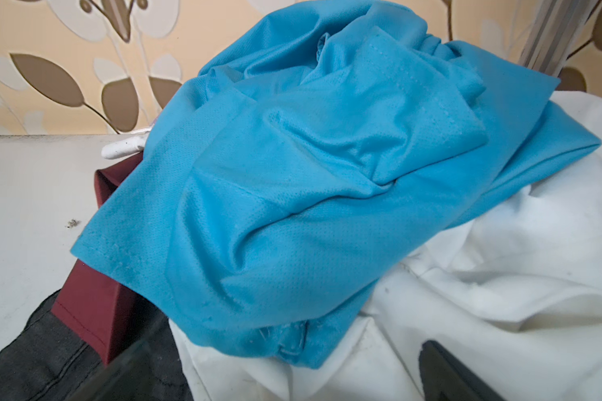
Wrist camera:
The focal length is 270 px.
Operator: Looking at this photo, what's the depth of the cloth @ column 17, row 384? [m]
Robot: Approximately 0.176 metres
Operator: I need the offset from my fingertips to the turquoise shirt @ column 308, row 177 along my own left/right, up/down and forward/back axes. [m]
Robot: Right by 0.014 metres; up by 0.039 metres; forward by 0.060 metres
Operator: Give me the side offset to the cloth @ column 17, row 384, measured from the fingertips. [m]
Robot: Left by 0.172 metres
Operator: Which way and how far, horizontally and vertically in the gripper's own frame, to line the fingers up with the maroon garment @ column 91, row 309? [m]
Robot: Left by 0.123 metres; down by 0.050 metres
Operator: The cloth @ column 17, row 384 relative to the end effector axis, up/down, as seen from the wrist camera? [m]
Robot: Down by 0.091 metres
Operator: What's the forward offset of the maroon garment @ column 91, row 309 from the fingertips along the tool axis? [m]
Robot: Approximately 0.067 metres
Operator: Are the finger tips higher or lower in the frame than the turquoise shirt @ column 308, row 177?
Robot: Lower
